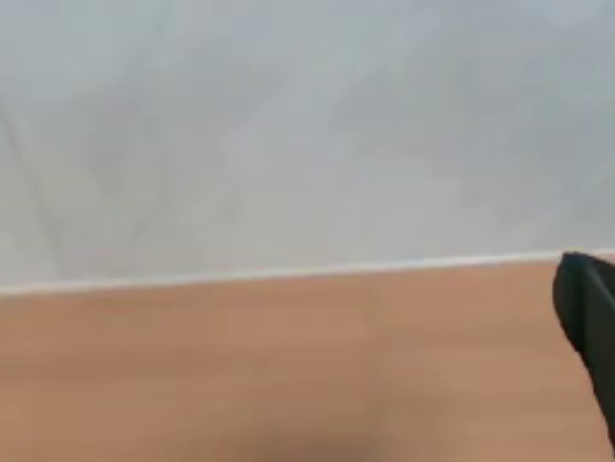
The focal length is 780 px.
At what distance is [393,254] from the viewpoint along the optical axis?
760 mm

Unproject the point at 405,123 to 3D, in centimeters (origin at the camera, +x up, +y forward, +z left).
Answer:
(9.0, 67.9, -8.0)

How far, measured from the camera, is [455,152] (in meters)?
0.694

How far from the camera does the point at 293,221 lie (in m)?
0.741

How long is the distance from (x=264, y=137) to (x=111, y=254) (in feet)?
0.687

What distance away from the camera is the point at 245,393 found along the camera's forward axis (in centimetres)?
65.7

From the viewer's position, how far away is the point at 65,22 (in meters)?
0.640

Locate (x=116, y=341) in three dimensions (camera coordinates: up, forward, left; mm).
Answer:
(-107, 737, 187)

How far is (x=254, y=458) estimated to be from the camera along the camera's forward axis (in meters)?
0.597

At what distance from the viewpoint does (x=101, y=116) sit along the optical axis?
0.688 meters

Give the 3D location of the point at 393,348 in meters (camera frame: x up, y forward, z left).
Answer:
(-0.103, 0.686, -0.073)

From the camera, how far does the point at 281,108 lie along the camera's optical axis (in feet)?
2.217

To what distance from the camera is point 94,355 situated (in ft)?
2.381

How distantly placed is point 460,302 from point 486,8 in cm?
25.3

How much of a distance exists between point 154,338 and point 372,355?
0.208 m

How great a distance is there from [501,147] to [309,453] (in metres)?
0.305

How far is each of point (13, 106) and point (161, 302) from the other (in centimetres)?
23.7

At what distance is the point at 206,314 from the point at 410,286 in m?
0.196
